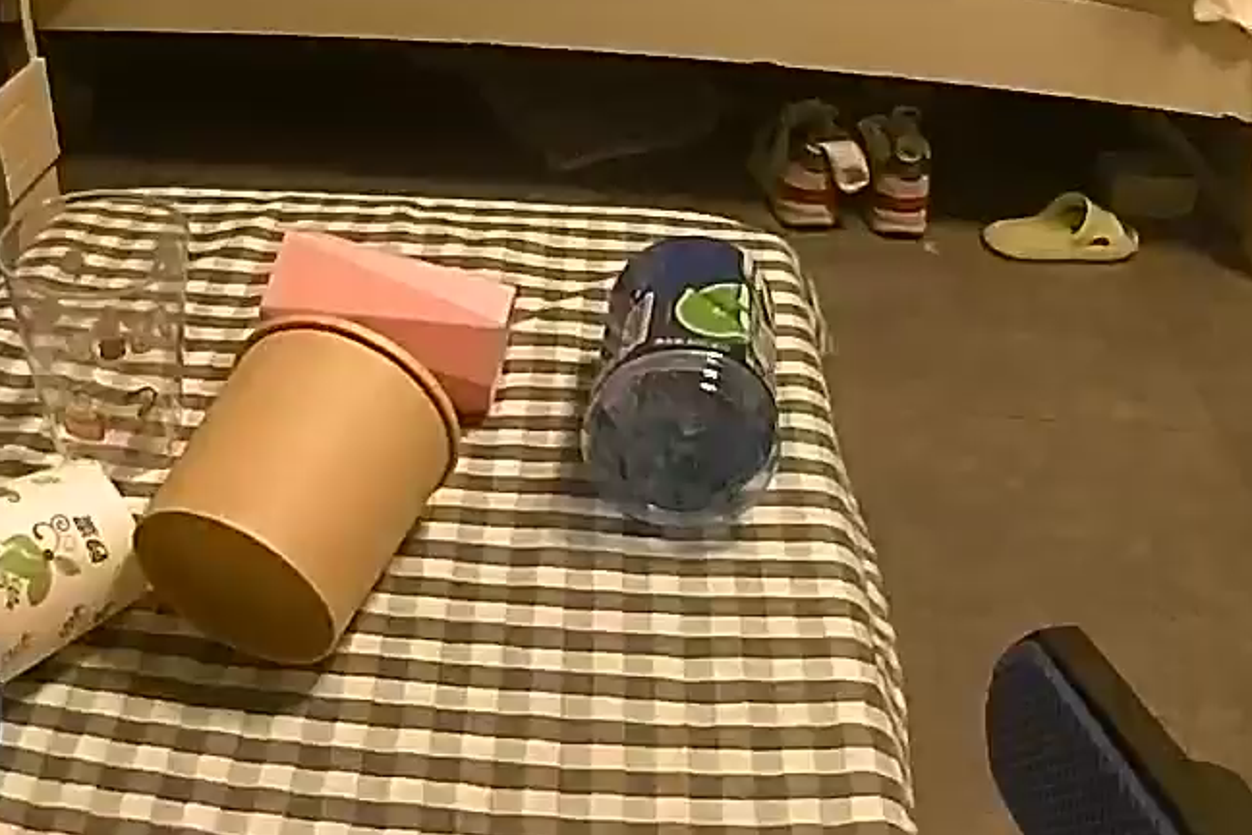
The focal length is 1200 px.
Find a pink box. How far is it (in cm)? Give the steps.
Pixel: (439, 314)
Opposite edges: (267, 285), (504, 355)
Span in the image = sqrt((504 - 267)**2 + (355 - 285)**2) = 247 px
Real span ~ 9.8 cm
Distance from the camera = focal length * real span / span in the image = 1200 * 9.8 / 247 = 47.6 cm
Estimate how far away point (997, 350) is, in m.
1.40
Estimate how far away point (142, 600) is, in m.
0.40
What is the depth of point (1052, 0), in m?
1.38
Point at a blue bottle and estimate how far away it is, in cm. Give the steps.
Pixel: (686, 401)
Opposite edges: (596, 382), (771, 382)
Span in the image = 771 - 596 = 175 px
Real span ~ 6.3 cm
Distance from the camera = focal length * real span / span in the image = 1200 * 6.3 / 175 = 43.2 cm
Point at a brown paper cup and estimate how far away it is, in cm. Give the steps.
Pixel: (321, 453)
Opposite edges: (207, 631), (387, 343)
Span in the image = sqrt((387 - 207)**2 + (631 - 343)**2) = 340 px
Real span ~ 11.3 cm
Distance from the camera = focal length * real span / span in the image = 1200 * 11.3 / 340 = 39.9 cm
